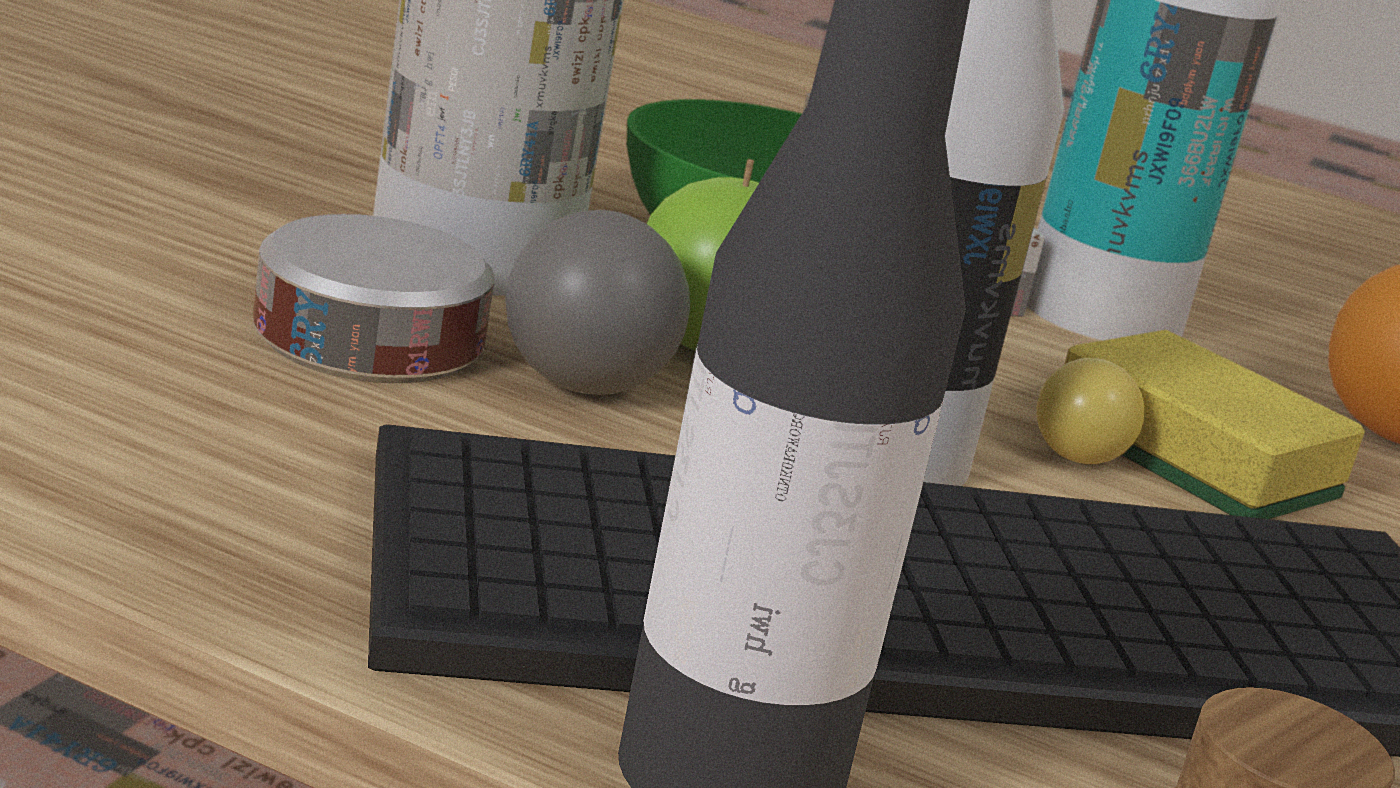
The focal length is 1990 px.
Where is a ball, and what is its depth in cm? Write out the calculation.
Pixel: (1090, 411)
Endpoints: (1037, 411), (1143, 411)
Size in the image = 1143 - 1037 = 106 px
True size: about 3.9 cm
Distance from the camera = focal length * true size / size in the image = 1990 * 3.9 / 106 = 73.2 cm
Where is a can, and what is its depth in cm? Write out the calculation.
Pixel: (372, 298)
Endpoints: (256, 283), (488, 314)
Size in the image = sqrt((488 - 256)^2 + (314 - 283)^2) = 234 px
True size: about 8.2 cm
Distance from the camera = focal length * true size / size in the image = 1990 * 8.2 / 234 = 69.7 cm
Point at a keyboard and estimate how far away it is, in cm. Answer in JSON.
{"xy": [965, 610], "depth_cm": 58.9}
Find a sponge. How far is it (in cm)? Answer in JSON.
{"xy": [1229, 428], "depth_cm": 72.8}
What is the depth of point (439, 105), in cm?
77.4
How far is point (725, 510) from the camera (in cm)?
46.3
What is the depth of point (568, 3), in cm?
76.0
